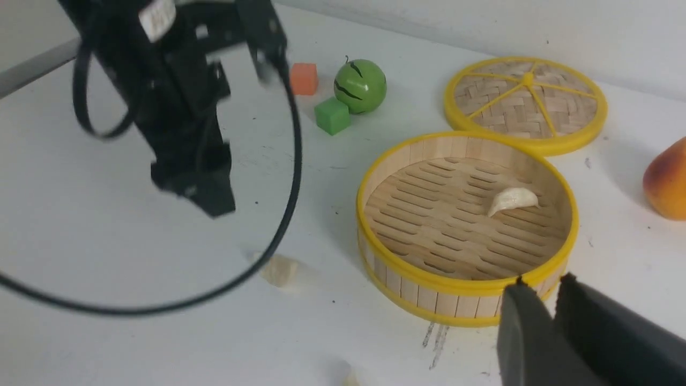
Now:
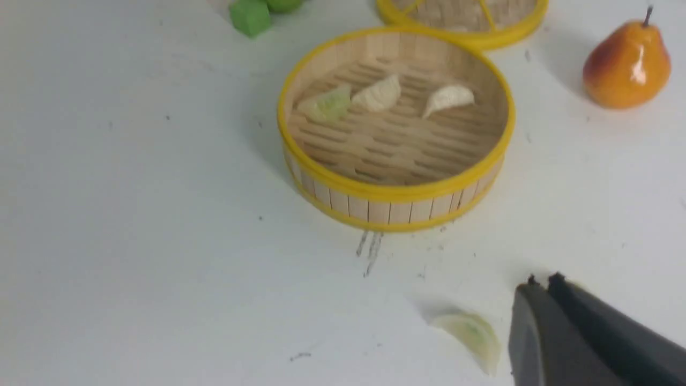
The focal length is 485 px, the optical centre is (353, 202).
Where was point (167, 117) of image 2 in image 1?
[254, 201]
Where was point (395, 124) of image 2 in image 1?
[462, 220]
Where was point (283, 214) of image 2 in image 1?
[354, 297]
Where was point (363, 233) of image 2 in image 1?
[430, 324]
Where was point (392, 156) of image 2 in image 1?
[459, 251]
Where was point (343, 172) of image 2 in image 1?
[413, 263]
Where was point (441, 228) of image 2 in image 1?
hidden
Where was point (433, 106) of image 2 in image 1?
[498, 205]
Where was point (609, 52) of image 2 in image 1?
[668, 164]
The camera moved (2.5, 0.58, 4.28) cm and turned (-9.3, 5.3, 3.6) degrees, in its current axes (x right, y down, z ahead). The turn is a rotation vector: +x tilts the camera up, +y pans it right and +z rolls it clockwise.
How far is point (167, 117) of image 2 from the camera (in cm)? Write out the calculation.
In image 1: (254, 201)
Lens distortion: small
Corrected for the turn = (254, 201) rotated by (9.3, -5.3, -3.6) degrees = (202, 129)
Disparity in x = 202 - 167 = 35 px
Pixels from centre = 202 - 353 = -151 px
Depth = (focal length * move right - pixels from centre * move ahead) / disparity = (485 * 2.5 - (-151) * 4.28) / 35 = (1212.5 - (-646.28)) / 35 = 1858.78 / 35 = 53.1 cm
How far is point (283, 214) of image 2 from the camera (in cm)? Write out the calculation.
In image 1: (354, 297)
Lens distortion: small
Corrected for the turn = (354, 297) rotated by (9.3, -5.3, -3.6) degrees = (313, 218)
Disparity in x = 313 - 283 = 30 px
Pixels from centre = 313 - 353 = -40 px
Depth = (focal length * move right - pixels from centre * move ahead) / disparity = (485 * 2.5 - (-40) * 4.28) / 30 = (1212.5 - (-171.2)) / 30 = 1383.7 / 30 = 46.1 cm
